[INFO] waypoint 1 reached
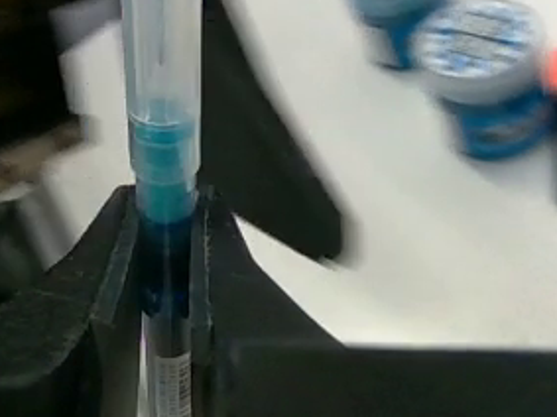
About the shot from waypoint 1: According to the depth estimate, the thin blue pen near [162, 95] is 10.9 centimeters from the camera.
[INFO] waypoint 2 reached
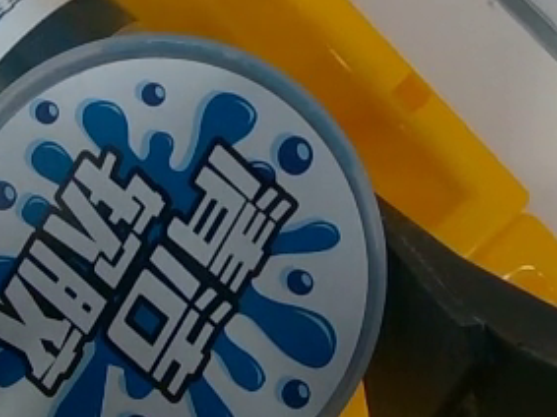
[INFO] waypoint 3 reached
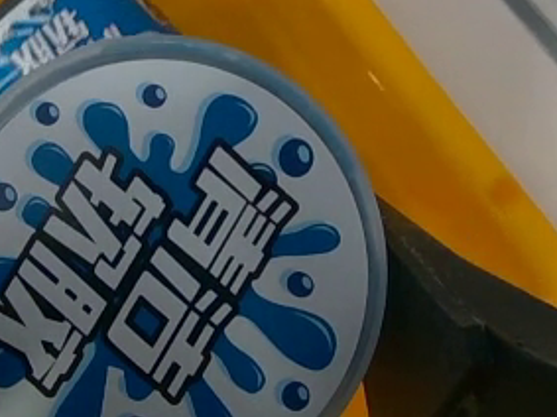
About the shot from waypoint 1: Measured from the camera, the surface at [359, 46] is 55.1 centimeters away.
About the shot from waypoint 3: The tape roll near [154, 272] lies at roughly 10.1 centimeters from the camera.
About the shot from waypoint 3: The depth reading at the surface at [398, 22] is 26.2 centimeters.
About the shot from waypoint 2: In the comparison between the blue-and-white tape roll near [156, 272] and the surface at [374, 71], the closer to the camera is the blue-and-white tape roll near [156, 272].
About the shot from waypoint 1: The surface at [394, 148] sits 48.6 centimeters from the camera.
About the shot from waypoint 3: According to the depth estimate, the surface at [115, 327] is 10.0 centimeters from the camera.
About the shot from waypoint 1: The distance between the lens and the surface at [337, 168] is 49.4 centimeters.
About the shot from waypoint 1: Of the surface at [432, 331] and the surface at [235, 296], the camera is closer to the surface at [235, 296].
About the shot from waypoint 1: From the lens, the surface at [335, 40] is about 56.5 centimeters away.
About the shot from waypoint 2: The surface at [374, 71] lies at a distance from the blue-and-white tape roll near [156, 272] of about 8.7 centimeters.
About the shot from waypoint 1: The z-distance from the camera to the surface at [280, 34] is 59.1 centimeters.
